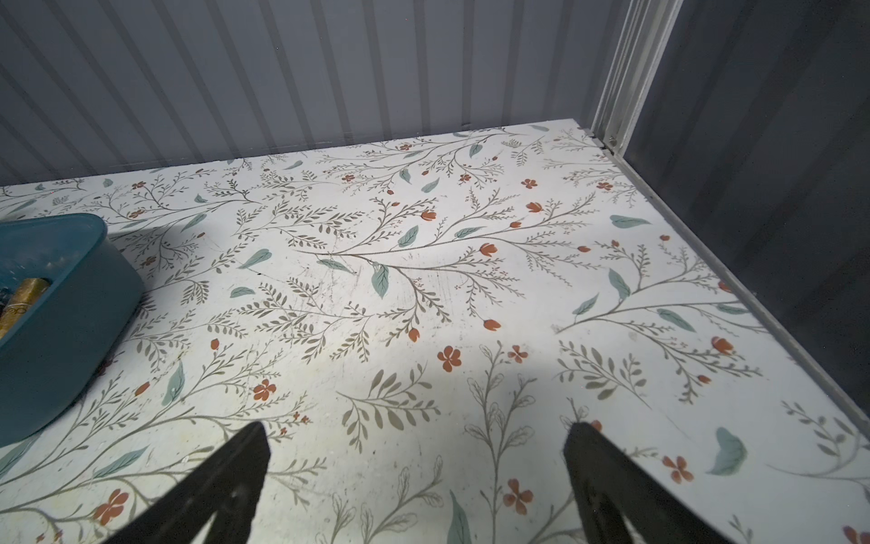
Would you say the dark teal plastic storage box at pixel (65, 333) is left or right of the gripper?
(a) right
(b) left
(b) left
Estimate depth: the dark teal plastic storage box at pixel (65, 333).
(a) 188 centimetres
(b) 42 centimetres
(c) 20 centimetres
(d) 89 centimetres
(c) 20 centimetres
